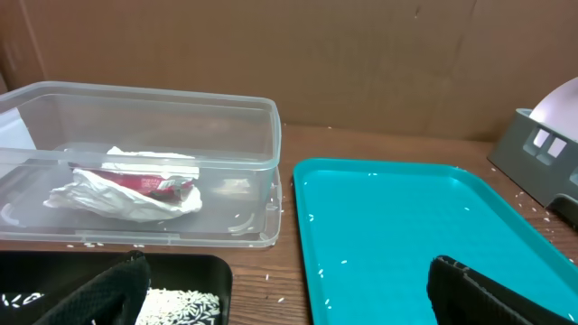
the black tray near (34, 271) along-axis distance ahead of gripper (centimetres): 10.3
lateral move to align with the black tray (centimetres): 20.7 left
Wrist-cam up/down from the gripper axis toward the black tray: down
